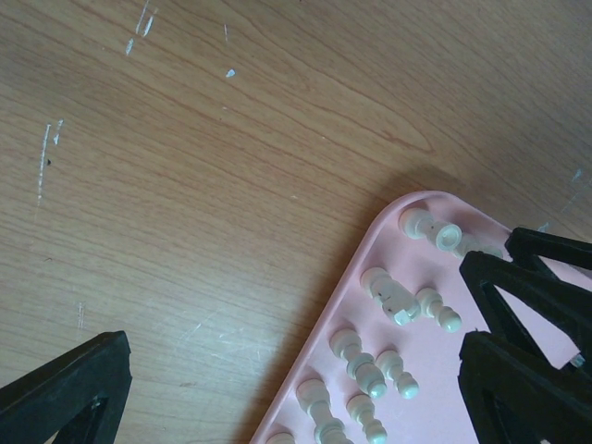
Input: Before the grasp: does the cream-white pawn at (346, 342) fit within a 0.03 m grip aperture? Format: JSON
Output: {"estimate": true}
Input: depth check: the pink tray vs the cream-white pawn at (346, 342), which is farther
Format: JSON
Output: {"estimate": "pink tray"}
